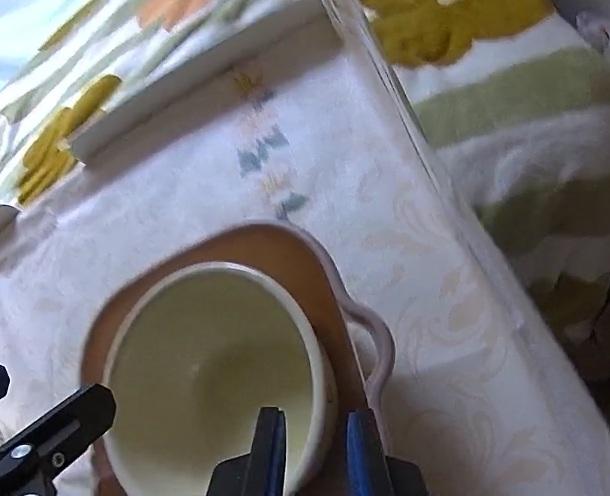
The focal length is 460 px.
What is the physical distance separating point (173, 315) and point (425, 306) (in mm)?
121

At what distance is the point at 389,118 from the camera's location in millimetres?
261

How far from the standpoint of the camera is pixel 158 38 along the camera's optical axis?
78.3cm

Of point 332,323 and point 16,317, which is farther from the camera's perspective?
point 16,317

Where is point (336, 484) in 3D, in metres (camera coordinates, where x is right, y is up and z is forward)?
(0.011, -0.081, 0.144)

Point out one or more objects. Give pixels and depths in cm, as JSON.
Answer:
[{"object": "bowl", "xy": [222, 381], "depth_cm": 22.8}]

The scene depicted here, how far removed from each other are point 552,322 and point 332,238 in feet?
1.472

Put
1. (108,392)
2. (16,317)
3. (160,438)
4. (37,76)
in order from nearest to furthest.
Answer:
(108,392) < (160,438) < (16,317) < (37,76)

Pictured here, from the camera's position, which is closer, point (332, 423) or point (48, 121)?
point (332, 423)

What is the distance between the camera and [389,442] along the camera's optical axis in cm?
19.7

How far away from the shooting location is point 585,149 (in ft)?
1.310

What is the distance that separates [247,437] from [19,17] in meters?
1.611

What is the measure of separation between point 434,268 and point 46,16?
1.584 m

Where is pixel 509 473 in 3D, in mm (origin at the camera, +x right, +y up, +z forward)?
(89, -96, 168)

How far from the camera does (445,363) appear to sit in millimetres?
202

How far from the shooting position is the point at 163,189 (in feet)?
1.082

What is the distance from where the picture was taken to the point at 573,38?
41.5 cm

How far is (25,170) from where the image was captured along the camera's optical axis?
2.659 feet
